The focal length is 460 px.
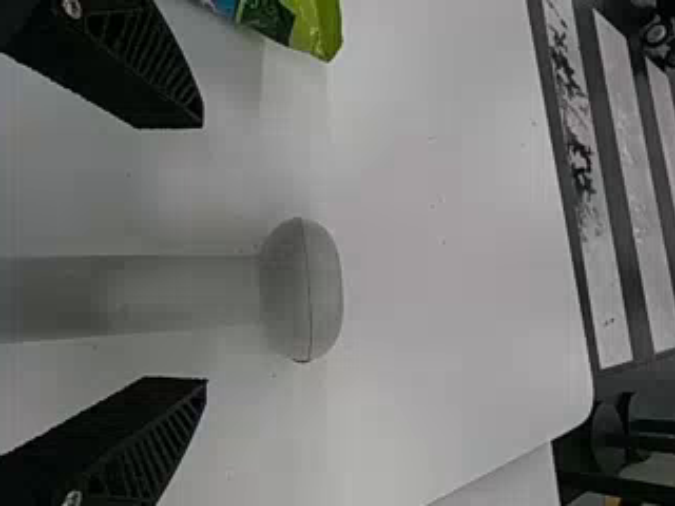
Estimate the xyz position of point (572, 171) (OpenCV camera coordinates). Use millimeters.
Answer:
(1202, -416, 2238)

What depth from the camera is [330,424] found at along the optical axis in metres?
0.270

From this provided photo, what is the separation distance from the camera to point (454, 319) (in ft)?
1.158

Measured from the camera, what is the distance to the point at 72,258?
20.4 cm

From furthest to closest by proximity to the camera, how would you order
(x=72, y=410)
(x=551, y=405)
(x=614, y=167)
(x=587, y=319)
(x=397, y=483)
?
(x=614, y=167) → (x=587, y=319) → (x=551, y=405) → (x=397, y=483) → (x=72, y=410)

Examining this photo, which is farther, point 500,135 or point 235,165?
point 500,135

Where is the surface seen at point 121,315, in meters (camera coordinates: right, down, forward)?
(-0.091, 0.026, 0.201)

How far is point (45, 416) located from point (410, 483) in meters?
0.214

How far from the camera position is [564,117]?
7.523 feet

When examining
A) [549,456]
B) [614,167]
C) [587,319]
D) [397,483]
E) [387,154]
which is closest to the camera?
[397,483]

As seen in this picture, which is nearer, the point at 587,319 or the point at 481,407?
the point at 481,407

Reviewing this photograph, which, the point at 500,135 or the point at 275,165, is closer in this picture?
the point at 275,165

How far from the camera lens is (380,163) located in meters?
0.334

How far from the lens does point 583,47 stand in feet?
8.651

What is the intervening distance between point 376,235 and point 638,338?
2.673 m

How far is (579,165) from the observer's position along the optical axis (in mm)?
2299

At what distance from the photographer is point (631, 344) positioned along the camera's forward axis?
2.320 m

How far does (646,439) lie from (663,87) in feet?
10.514

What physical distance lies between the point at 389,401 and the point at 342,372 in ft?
0.141

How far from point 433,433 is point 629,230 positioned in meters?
2.833

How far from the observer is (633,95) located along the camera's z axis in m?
3.089

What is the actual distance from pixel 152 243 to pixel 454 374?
0.233 metres

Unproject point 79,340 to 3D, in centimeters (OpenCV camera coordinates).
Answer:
(-10.9, 3.7, 20.3)
